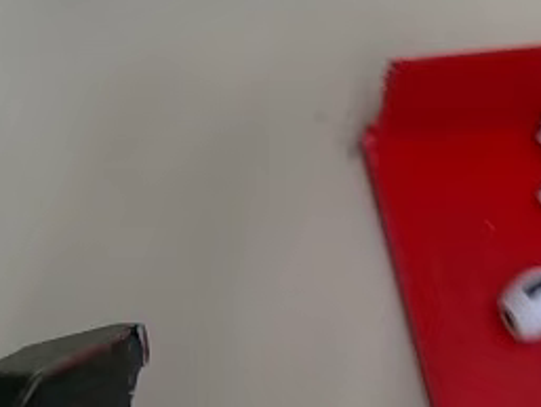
### Work out how far the surface at (x=478, y=256) is from the camera's viewpoint.
(A) 1.4 inches (B) 5.1 inches (C) 2.7 inches (D) 10.0 inches
D

### Distance to the surface at (x=339, y=121) exceeds distance to the surface at (x=45, y=304) by how much?
(A) 1.6 inches (B) 2.9 inches
A

### how far away is the surface at (x=337, y=292) from the camera in this shot
(A) 14.0 inches (B) 6.8 inches (C) 4.7 inches (D) 9.7 inches
D

### The surface at (x=411, y=292) is how far from the camera?
(A) 19.0 inches (B) 9.6 inches (C) 4.9 inches
B

### Tell me the distance from the viewpoint to the surface at (x=344, y=182).
(A) 24.9 inches (B) 38.3 inches (C) 16.2 inches (D) 10.5 inches
D

### How much distance separates the camera from the surface at (x=428, y=346)?
(A) 5.3 inches (B) 9.3 inches (C) 3.1 inches
B

### Tell me how far it is between the surface at (x=337, y=292) and the surface at (x=339, y=121).
(A) 1.3 inches (B) 2.5 inches
B

